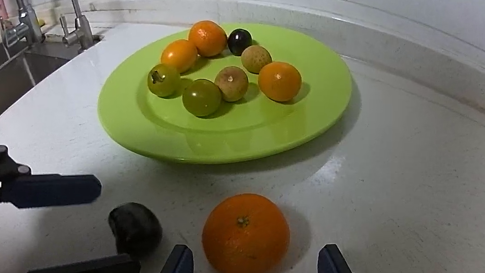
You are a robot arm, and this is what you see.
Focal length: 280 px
Q: If the dark fruit at 135,226 had been mistakenly moved to exactly where the small orange at 247,230 is, which way would it need to go back in the image, left or right?
A: Left
Q: If the gripper drifted off the dark fruit at 135,226 and ended up over the small orange at 247,230, which way did it drift, left or right?
A: Right
